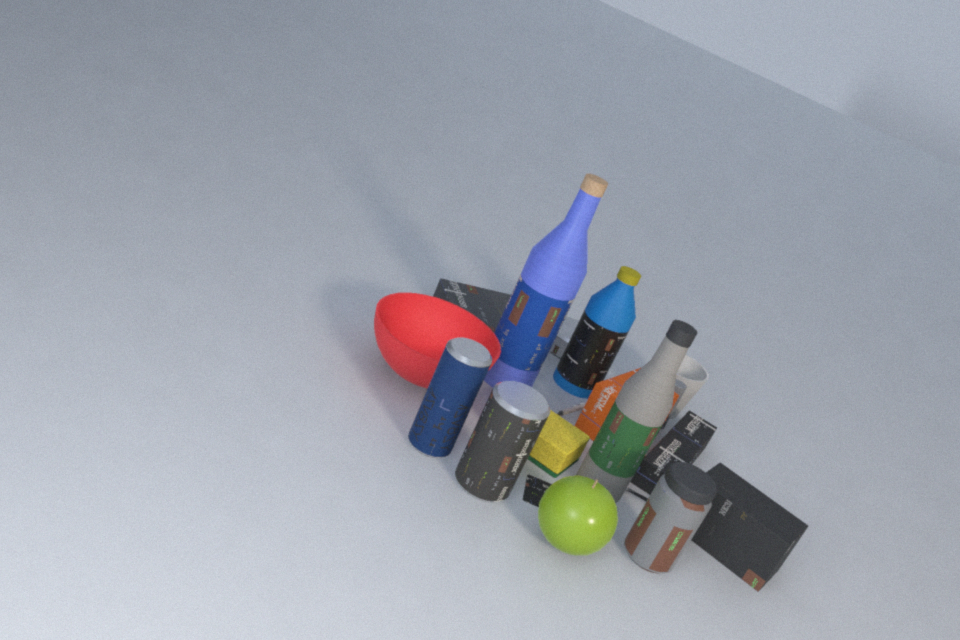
> Tell me the distance from the viewpoint to the bottle located at (637,414). In metres, please. Format: JSON
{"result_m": 1.095}
> I'd like to know the distance between the can located at (502,441) and the bottle located at (637,414). In metres, please. Format: JSON
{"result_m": 0.170}
> the depth at the can located at (502,441)? In metres, please. Format: JSON
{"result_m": 1.024}
> the depth at the spot at pixel (501,428)? In metres, please. Format: JSON
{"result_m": 1.019}
> is the jar located at (670,517) nearer to camera compared to the spot at pixel (392,65)
Format: JSON
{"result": true}
> What distance is the spot at pixel (576,365) from the camera at? In metres, please. Format: JSON
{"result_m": 1.333}
> How much distance separates the camera from the spot at pixel (379,484)? In metres, please. Format: JSON
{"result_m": 1.021}
> Which has the larger distance to the camera, the spot at pixel (455,92) or the spot at pixel (497,439)? Format: JSON
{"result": "spot at pixel (455,92)"}
